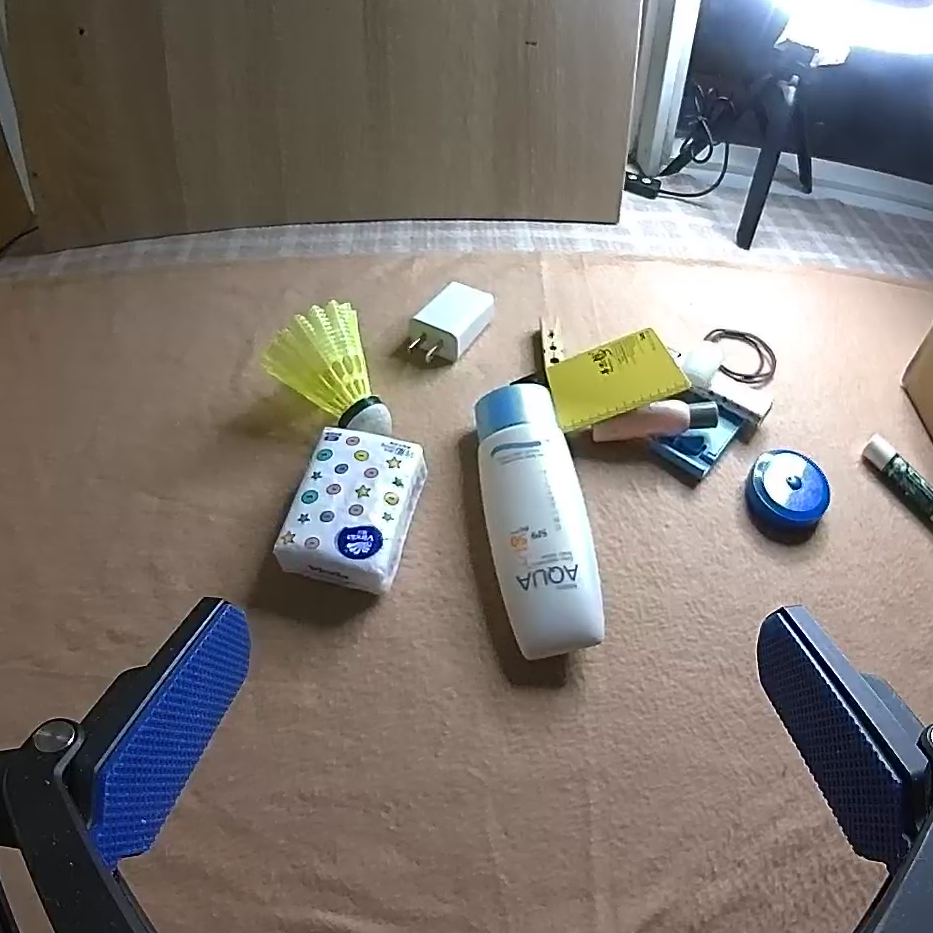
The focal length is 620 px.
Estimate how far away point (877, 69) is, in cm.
52.3
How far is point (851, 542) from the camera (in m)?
0.31
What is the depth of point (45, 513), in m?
0.29
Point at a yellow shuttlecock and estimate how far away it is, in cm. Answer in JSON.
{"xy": [328, 366], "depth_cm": 32.3}
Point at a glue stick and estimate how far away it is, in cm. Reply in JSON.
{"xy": [908, 480], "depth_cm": 32.0}
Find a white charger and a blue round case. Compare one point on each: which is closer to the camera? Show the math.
White charger: at (453, 324), depth ≈ 37.2 cm
Blue round case: at (786, 491), depth ≈ 31.0 cm
Compare the depths: 31.0 < 37.2
Answer: blue round case
